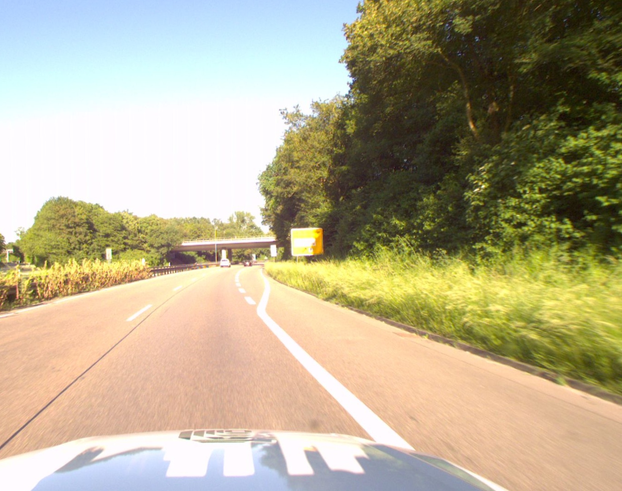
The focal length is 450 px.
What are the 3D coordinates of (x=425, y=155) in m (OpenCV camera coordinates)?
(5.24, -4.37, 24.16)

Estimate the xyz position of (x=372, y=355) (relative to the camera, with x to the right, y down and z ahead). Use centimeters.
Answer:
(85, 169, 727)

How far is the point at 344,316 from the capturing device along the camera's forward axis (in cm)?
1204

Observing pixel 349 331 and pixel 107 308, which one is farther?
pixel 107 308

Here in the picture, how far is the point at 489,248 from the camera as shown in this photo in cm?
1478

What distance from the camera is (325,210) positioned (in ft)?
126

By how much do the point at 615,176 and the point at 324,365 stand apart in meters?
8.22

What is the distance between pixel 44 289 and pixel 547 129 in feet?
57.2

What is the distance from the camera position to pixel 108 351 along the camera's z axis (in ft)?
21.5

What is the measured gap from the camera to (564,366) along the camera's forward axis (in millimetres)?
6681

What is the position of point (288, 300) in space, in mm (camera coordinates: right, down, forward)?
(-956, 1943, 15947)

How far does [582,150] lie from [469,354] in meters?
7.85

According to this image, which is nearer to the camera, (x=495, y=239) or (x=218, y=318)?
(x=218, y=318)

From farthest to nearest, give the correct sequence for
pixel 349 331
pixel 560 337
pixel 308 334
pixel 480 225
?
1. pixel 480 225
2. pixel 349 331
3. pixel 308 334
4. pixel 560 337

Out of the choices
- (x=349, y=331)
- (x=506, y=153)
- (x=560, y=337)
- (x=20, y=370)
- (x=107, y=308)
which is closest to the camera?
(x=20, y=370)

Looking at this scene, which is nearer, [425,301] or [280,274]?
[425,301]

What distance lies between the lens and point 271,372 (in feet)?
19.1

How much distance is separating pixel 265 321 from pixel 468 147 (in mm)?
10605

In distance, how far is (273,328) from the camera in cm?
957

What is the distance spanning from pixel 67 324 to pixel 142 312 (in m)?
2.62

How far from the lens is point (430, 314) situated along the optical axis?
33.1 ft

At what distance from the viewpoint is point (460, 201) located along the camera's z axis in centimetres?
1794

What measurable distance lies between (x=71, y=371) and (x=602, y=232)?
11403mm
